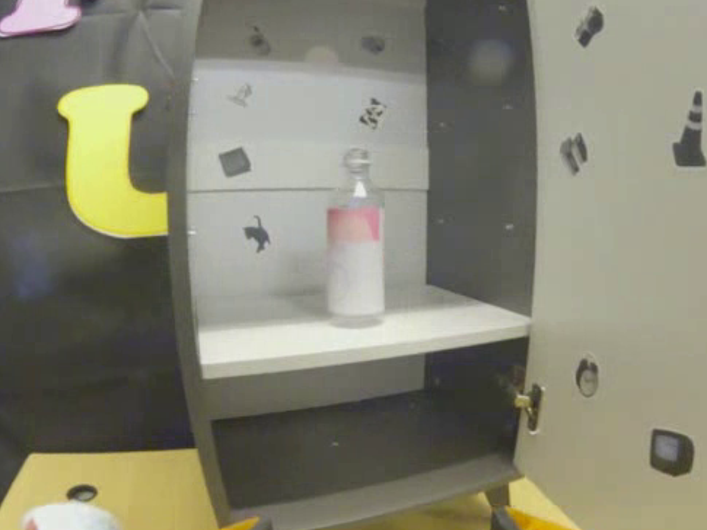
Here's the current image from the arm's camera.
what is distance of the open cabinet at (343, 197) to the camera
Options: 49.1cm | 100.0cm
49.1cm
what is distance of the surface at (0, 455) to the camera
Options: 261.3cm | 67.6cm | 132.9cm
67.6cm
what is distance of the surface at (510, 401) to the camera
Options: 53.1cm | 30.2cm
53.1cm
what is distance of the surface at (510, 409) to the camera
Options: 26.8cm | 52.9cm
52.9cm
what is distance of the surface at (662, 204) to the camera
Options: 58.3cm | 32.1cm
32.1cm
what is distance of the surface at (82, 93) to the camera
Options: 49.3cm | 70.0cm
70.0cm
